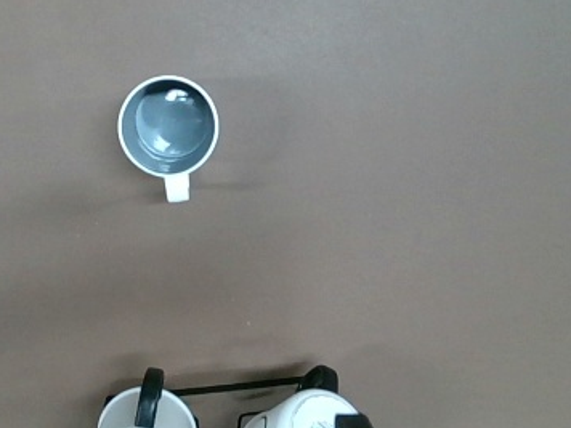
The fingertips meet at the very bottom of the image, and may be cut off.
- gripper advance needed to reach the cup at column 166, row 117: 43.9 centimeters.
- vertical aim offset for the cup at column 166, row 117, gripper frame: 8.9 centimeters up.
